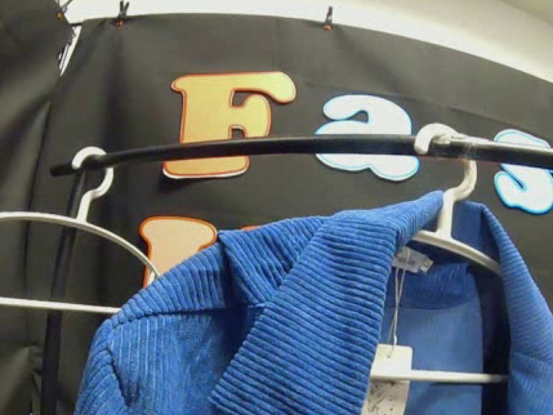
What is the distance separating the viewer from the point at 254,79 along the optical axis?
932 millimetres

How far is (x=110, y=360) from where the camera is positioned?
149 mm

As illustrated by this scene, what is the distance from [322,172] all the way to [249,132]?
184 millimetres

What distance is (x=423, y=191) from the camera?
82.7 cm

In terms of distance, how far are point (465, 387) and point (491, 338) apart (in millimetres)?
47

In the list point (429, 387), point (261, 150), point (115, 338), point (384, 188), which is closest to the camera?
point (115, 338)

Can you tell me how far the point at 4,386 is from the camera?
0.653 m

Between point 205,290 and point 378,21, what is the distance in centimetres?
120.2

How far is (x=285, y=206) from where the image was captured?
31.96 inches

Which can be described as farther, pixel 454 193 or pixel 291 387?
pixel 454 193

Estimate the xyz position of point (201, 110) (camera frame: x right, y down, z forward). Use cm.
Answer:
(-16.0, -25.5, 89.8)

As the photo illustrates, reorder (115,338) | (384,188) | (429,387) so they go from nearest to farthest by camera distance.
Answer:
(115,338), (429,387), (384,188)

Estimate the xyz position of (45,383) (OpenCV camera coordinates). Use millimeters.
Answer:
(-240, 192, 338)

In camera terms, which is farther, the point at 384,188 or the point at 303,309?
the point at 384,188

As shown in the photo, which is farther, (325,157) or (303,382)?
(325,157)

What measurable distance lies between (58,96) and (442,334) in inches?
41.44

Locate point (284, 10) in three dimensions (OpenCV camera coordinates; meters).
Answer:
(0.032, -0.657, 1.067)

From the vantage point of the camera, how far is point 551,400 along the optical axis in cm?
21.5

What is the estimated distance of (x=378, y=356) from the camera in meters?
0.233

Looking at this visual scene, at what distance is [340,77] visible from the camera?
94.0 cm

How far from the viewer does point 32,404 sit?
27.61 inches

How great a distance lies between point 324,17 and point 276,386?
1.166 metres

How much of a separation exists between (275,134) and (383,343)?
697mm
